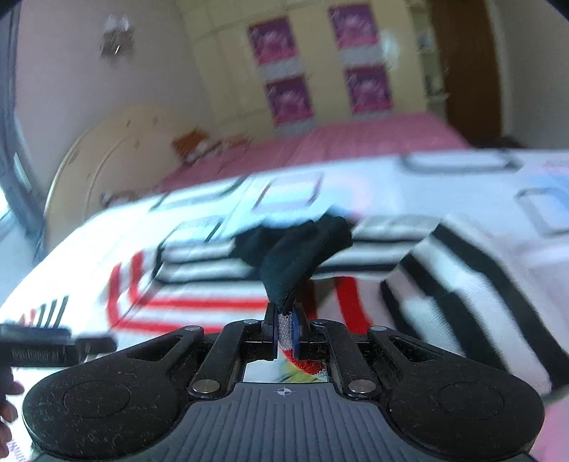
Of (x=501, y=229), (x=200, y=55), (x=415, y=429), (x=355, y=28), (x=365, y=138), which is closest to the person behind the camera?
(x=415, y=429)

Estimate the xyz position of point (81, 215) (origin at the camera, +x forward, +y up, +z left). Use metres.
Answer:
(1.056, 0.157, 1.037)

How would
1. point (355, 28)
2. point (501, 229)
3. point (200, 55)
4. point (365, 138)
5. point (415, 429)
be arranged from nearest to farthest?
point (415, 429) → point (501, 229) → point (365, 138) → point (355, 28) → point (200, 55)

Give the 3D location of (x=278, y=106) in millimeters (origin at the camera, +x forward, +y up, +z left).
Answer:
(2282, 1326, 58)

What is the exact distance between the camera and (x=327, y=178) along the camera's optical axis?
1.489 feet

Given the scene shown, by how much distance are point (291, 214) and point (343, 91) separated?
2.25 metres

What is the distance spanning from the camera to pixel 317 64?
1.98 meters

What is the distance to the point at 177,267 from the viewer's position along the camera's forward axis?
327mm

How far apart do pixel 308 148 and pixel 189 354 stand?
149.8 centimetres

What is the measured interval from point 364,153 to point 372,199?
91.7 cm

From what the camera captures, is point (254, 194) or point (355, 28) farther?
point (355, 28)

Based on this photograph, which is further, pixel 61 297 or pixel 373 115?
pixel 373 115

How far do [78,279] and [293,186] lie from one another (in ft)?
1.49

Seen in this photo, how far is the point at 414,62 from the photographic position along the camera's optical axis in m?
1.77

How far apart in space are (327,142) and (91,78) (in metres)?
1.54

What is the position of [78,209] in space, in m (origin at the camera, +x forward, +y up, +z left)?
(1.042, 0.183, 1.045)

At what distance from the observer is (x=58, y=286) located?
1.318 feet

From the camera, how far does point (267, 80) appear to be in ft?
7.02

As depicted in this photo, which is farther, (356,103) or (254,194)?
(356,103)

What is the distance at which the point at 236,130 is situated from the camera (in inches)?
97.98

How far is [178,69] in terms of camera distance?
6.003 feet

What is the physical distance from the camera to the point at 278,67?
6.706ft

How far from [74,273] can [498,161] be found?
87.9 centimetres
